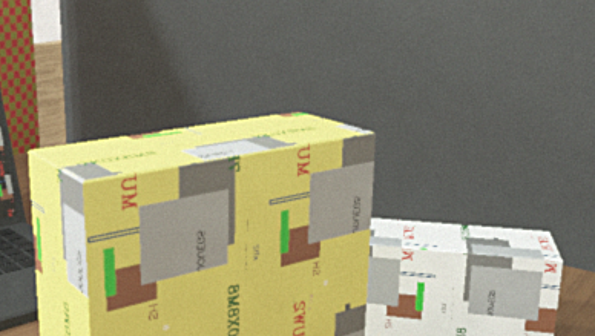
**From the camera, how far is the box at (x=462, y=296)?**
602 mm

**Can you tell how far the point at (x=468, y=94) is from the camera?**
926 mm

**Work out how far the point at (x=101, y=209) is from the camera's viewpoint.**
324 mm

**Which is the more distant of the point at (x=169, y=267) and the point at (x=43, y=80)?**
the point at (x=43, y=80)

**Which is closer to where the photo was taken from, the point at (x=496, y=206) or the point at (x=327, y=244)?**
the point at (x=327, y=244)

**What's the depth of the point at (x=121, y=134) in this frame?**
1213 mm

**Measure how far the box at (x=462, y=296) and the point at (x=468, y=94) are from each other.**
374 mm

